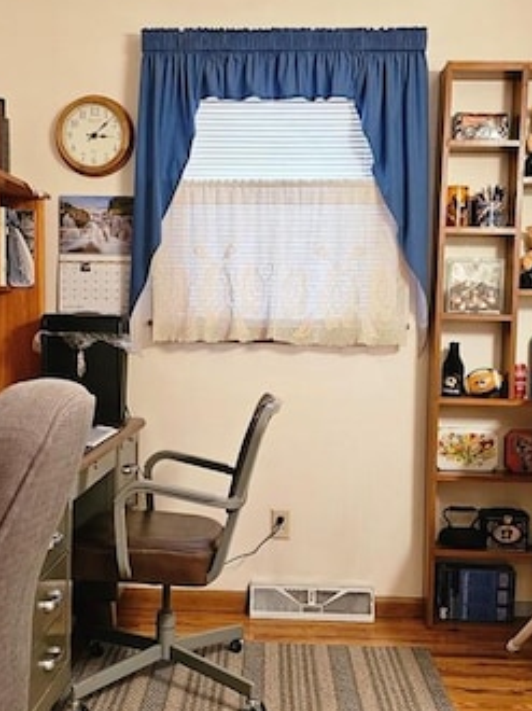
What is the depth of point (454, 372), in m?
3.170
